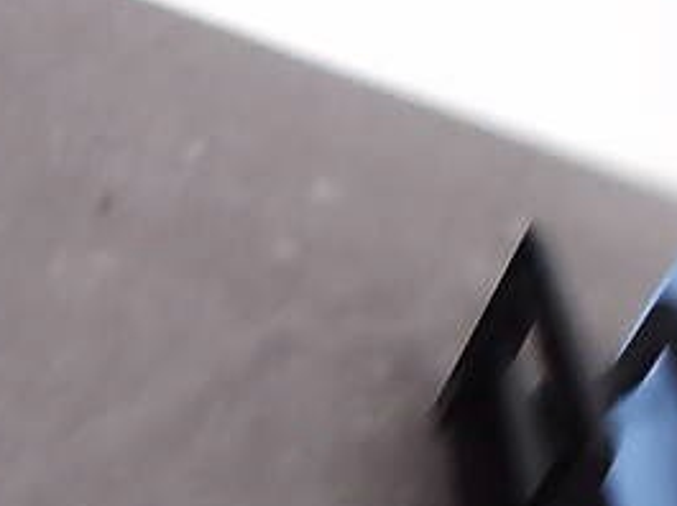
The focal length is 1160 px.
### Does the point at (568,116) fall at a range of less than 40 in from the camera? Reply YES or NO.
YES

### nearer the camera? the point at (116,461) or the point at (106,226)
Of the point at (106,226) and the point at (116,461), the one nearer the lens is the point at (116,461).

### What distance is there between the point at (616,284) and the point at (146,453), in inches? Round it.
The distance from the point at (616,284) to the point at (146,453) is 13 in.

